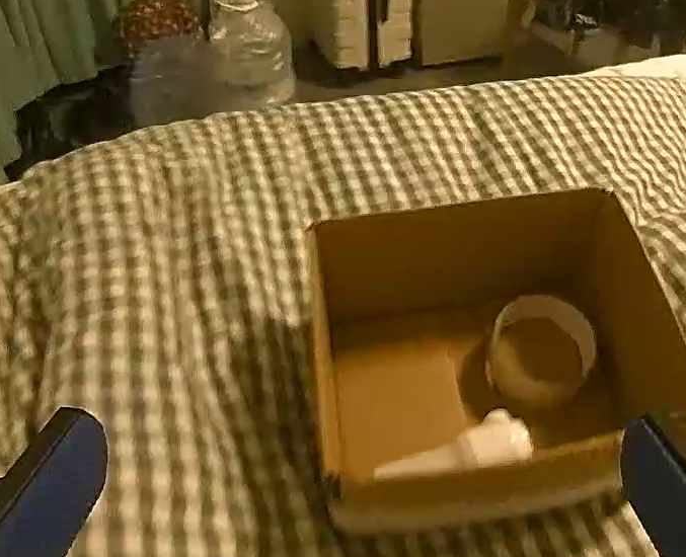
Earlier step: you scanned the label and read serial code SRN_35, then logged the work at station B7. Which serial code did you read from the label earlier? The serial code I read was SRN_35.
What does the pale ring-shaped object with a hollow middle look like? It looks like a roll of tape.
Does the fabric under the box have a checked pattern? Yes, it does.
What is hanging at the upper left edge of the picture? A green curtain
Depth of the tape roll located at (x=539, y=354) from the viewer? Roughly 0.451 meters
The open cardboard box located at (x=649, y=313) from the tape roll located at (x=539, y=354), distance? Roughly 0.102 meters
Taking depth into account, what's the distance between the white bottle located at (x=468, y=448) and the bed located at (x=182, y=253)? Roughly 0.263 meters
